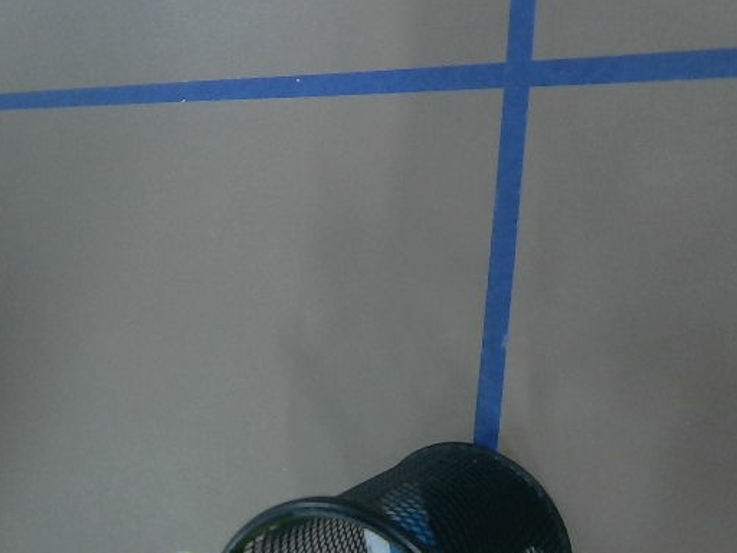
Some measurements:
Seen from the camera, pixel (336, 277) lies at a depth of 290 millimetres.
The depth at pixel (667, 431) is 224 millimetres.
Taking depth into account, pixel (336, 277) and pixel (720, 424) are 158 millimetres apart.
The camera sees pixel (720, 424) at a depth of 217 millimetres.
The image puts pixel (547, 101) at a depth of 246 millimetres.
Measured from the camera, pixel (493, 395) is 254 millimetres away.
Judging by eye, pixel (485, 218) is 257 millimetres from the camera.
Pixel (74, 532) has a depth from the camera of 366 millimetres.
